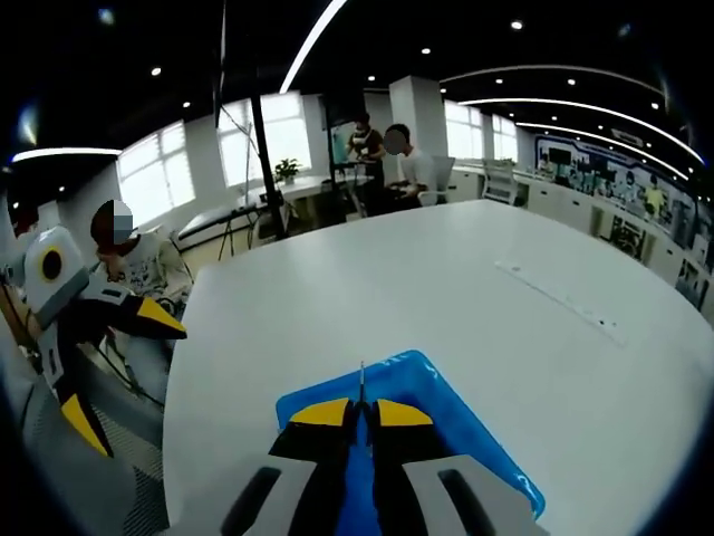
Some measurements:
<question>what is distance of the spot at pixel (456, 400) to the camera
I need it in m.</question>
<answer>roughly 0.139 metres</answer>
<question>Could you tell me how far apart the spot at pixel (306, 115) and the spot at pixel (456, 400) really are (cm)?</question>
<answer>roughly 466.3 centimetres</answer>
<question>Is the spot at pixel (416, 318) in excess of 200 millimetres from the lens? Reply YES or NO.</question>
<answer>YES</answer>
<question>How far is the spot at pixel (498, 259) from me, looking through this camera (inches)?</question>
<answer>roughly 16.5 inches</answer>
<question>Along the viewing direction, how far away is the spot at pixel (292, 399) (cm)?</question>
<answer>roughly 15.6 centimetres</answer>
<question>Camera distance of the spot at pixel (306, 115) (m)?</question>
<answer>roughly 3.405 metres</answer>
